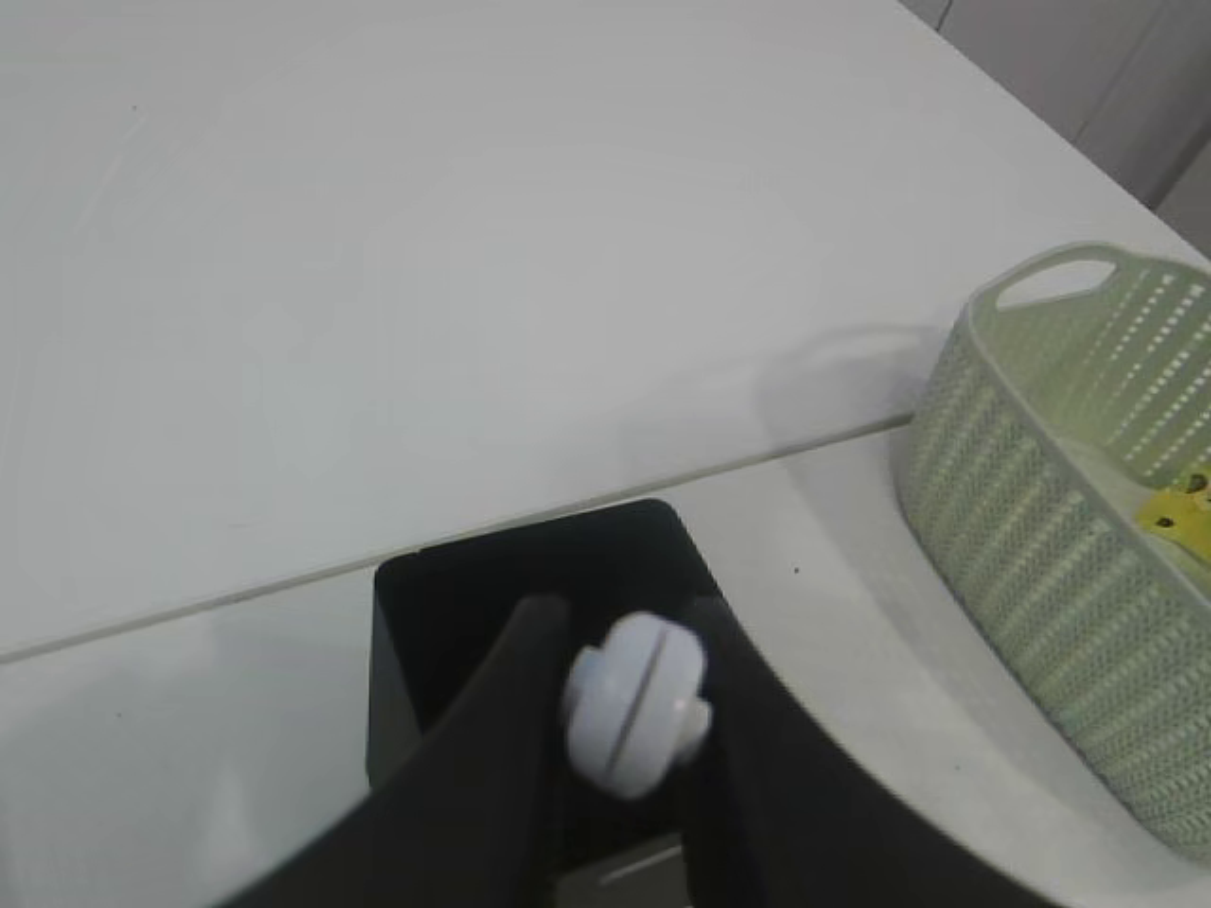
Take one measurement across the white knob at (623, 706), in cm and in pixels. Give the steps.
Physical span ≈ 1.4 cm
Opposite edges: (565, 713), (698, 699)
Span in pixels = √((698 − 565)² + (713 − 699)²) = 134 px
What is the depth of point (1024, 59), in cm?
122.3
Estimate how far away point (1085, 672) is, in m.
0.302
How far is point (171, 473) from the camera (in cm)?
32.5
